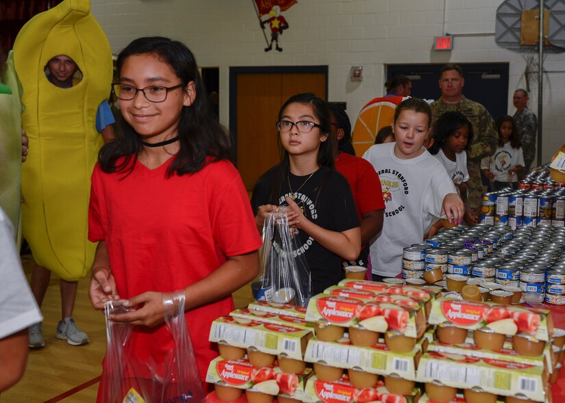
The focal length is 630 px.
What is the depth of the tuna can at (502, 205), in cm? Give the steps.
Endpoints: (502, 194), (501, 216)
True size ≈ 10.9 cm
Apparent size = √((502 − 501)² + (216 − 194)²) = 22 px
Depth = focal length × true size / apparent size = 630 × 10.9 / 22 = 312.1 cm
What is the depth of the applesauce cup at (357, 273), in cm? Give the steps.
Endpoints: (344, 272), (366, 273)
True size ≈ 6.4 cm
Apparent size = √((366 − 344)² + (273 − 272)²) = 22 px
Depth = focal length × true size / apparent size = 630 × 6.4 / 22 = 183.3 cm
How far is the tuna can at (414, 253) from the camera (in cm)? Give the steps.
Endpoints: (402, 253), (425, 253)
True size ≈ 7.9 cm
Apparent size = 425 − 402 = 23 px
Depth = focal length × true size / apparent size = 630 × 7.9 / 23 = 216.4 cm
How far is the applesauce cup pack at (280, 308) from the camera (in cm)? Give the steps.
Endpoints: (249, 303), (306, 313)
True size ≈ 13.6 cm
Apparent size = √((306 − 249)² + (313 − 303)²) = 58 px
Depth = focal length × true size / apparent size = 630 × 13.6 / 58 = 147.7 cm
